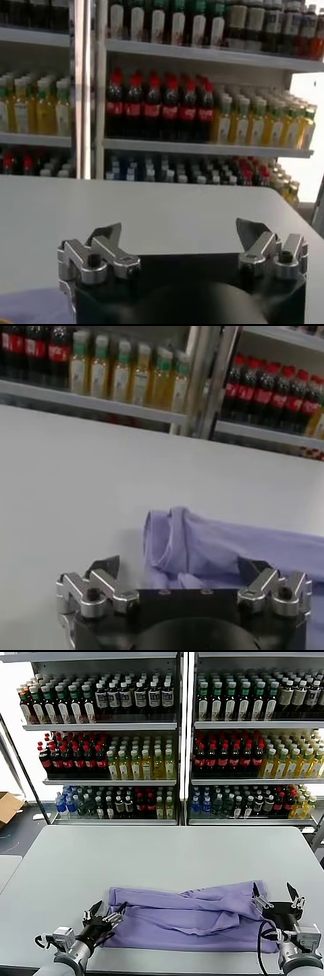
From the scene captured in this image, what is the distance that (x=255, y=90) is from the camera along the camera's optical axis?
1.357 m

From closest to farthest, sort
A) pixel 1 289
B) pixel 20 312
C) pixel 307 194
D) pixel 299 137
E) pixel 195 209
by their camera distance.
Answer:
pixel 20 312
pixel 1 289
pixel 195 209
pixel 299 137
pixel 307 194

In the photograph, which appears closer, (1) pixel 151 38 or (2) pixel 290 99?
(1) pixel 151 38

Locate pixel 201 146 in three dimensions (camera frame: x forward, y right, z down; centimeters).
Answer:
(115.4, 15.9, -6.0)

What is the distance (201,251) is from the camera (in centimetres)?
43.4

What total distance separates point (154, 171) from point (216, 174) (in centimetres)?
27.4

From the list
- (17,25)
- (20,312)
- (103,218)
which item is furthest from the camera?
(17,25)

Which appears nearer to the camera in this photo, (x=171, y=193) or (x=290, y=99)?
(x=171, y=193)

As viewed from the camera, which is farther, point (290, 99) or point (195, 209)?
point (290, 99)

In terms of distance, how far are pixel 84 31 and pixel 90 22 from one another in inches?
1.96

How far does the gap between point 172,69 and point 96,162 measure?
0.596m

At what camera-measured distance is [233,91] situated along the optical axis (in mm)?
1254

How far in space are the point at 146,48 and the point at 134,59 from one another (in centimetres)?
32.4

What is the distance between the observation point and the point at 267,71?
4.769 feet

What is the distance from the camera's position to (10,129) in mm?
1109

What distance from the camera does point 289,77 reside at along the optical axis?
1.460 m

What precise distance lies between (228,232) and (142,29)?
33.68 inches

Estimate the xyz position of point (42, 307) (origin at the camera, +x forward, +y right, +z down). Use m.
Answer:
(0.307, -0.125, 0.153)

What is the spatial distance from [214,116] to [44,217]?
83.6cm

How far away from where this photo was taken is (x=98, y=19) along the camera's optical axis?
978 millimetres

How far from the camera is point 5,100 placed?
1.077 m

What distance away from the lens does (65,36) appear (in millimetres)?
1014

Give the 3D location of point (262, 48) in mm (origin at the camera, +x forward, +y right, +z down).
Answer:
(1118, 392, -442)
